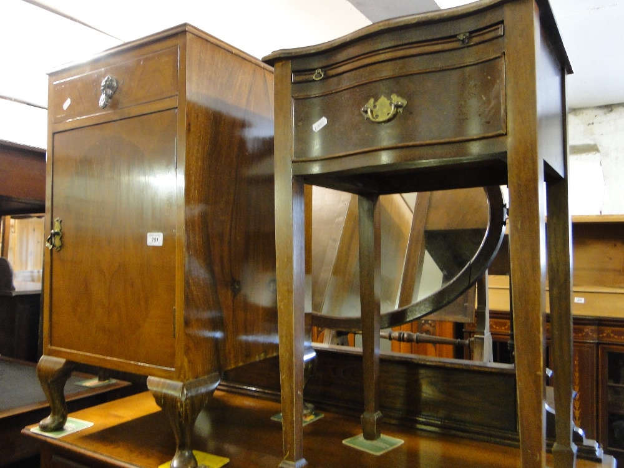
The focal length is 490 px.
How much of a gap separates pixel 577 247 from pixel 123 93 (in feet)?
9.57

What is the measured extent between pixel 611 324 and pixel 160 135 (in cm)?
250

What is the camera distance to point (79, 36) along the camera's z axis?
245 cm

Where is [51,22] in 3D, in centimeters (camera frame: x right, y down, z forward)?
(-122, -99, 231)

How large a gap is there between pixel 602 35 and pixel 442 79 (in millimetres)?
2042

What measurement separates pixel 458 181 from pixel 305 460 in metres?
0.77

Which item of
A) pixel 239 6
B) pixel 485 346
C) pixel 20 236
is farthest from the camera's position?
pixel 20 236

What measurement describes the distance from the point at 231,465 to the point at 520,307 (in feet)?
2.41

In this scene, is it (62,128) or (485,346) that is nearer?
(62,128)

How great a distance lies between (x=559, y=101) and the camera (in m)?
1.03

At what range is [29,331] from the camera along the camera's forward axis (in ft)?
9.58

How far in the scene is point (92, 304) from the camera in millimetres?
1236

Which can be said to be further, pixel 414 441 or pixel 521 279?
pixel 414 441

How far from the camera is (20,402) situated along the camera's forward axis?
190 cm

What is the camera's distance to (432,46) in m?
0.84

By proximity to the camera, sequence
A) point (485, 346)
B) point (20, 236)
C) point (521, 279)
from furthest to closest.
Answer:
point (20, 236) > point (485, 346) > point (521, 279)

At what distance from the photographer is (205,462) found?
112 cm

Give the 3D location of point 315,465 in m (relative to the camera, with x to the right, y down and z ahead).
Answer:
(0.01, 0.52, 1.10)

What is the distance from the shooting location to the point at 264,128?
1299mm

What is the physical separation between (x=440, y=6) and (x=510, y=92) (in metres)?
1.46

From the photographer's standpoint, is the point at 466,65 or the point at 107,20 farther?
the point at 107,20

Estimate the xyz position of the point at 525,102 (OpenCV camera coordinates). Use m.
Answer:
(0.33, -0.20, 0.76)

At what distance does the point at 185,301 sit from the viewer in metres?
1.06
